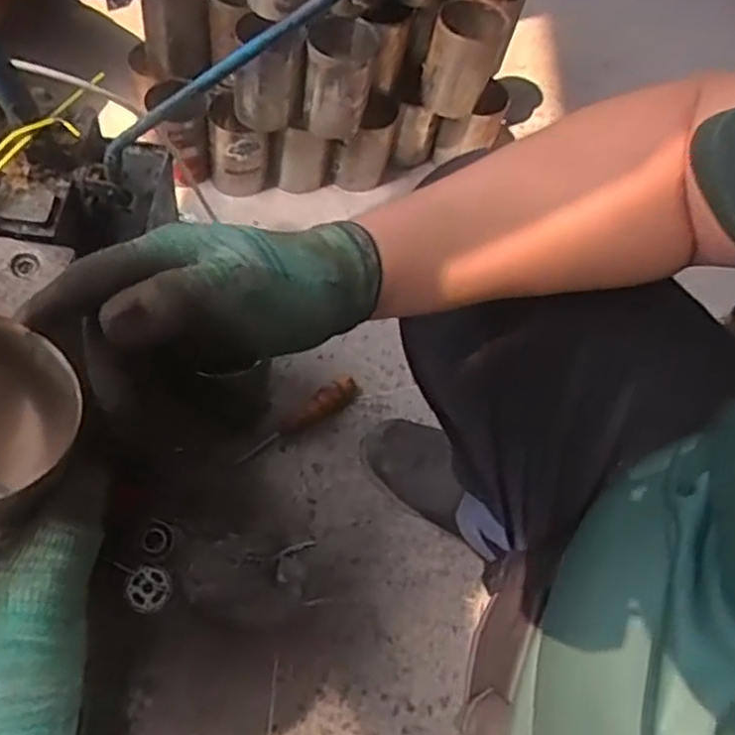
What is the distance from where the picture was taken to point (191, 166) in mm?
1059

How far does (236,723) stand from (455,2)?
0.912 meters

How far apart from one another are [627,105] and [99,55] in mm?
997

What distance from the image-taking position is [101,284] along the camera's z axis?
0.324 metres

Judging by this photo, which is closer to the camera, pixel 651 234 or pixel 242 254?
pixel 242 254

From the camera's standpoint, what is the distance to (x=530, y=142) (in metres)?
0.433

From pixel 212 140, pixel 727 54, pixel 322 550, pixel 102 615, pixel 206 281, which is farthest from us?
pixel 727 54

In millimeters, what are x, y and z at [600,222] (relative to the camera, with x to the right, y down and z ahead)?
(127, -82, 423)

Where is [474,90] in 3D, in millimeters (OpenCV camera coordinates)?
(143, -385, 1024)

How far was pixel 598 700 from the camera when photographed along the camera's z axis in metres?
0.355

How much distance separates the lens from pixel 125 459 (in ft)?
2.712

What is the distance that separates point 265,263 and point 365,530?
0.613 m

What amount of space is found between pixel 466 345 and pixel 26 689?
1.169 ft

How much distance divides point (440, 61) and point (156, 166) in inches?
17.39

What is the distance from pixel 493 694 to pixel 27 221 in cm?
50.5

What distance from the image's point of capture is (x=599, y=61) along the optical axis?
1393 mm

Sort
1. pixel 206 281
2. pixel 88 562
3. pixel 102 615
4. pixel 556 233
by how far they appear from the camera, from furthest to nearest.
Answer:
1. pixel 102 615
2. pixel 556 233
3. pixel 206 281
4. pixel 88 562

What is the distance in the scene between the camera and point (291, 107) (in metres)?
0.964

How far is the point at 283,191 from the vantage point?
3.657ft

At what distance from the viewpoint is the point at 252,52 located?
1.678ft

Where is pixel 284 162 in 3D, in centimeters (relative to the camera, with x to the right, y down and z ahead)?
(-12.8, -30.5, 106.5)

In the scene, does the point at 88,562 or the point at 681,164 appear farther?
the point at 681,164

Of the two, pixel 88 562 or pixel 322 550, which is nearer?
pixel 88 562
